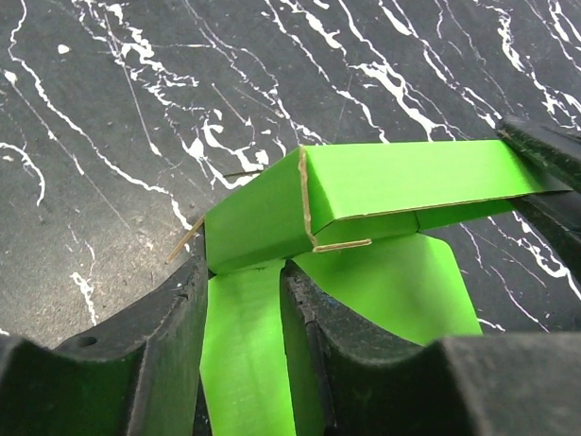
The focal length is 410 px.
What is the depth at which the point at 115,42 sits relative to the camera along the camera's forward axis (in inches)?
7.35

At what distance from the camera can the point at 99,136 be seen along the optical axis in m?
0.168

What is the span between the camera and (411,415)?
0.041 metres

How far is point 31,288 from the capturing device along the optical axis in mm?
137

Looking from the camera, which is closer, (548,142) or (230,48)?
(548,142)

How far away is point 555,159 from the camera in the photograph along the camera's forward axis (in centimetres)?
14.7

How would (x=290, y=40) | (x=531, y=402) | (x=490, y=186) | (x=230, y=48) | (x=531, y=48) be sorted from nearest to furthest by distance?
(x=531, y=402), (x=490, y=186), (x=230, y=48), (x=290, y=40), (x=531, y=48)

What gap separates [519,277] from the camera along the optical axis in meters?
0.268

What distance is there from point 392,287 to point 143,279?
127mm

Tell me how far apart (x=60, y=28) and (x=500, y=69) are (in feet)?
1.054

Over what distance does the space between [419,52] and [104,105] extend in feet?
0.737

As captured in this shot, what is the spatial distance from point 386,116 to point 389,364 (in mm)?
234

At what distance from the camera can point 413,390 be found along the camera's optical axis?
0.131 feet

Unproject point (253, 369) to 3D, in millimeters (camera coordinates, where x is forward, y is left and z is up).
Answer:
(167, 15, -62)

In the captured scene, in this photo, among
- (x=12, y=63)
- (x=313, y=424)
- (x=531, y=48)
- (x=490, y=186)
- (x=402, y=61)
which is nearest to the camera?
(x=313, y=424)

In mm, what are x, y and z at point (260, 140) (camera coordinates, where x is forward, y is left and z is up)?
(208, 16, 39)

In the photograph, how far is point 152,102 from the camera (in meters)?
0.186

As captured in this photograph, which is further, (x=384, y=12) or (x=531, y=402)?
(x=384, y=12)

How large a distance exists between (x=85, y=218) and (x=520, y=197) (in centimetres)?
16.2

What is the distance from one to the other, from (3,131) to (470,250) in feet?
0.820

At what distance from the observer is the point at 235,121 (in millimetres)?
205

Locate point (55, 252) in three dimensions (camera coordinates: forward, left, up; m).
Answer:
(0.145, 0.089, -0.013)
